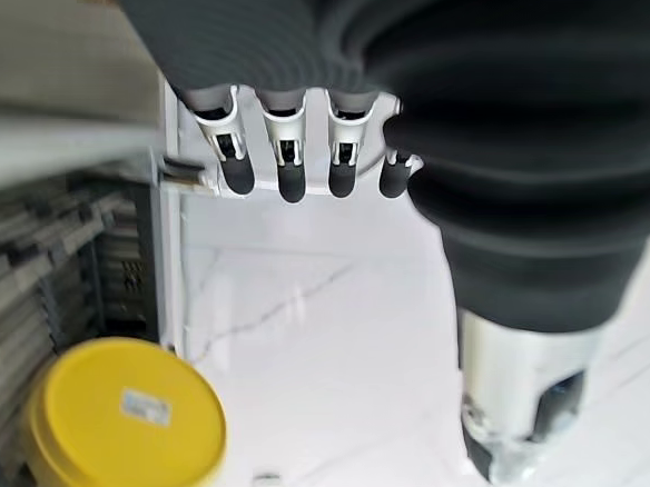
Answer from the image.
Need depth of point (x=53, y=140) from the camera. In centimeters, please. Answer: I'd say 20 cm.
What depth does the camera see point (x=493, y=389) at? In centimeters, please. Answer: Somewhere near 9 cm.
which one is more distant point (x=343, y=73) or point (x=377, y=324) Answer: The more distant is point (x=377, y=324).
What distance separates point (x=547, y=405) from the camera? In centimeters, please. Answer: Around 9 cm.
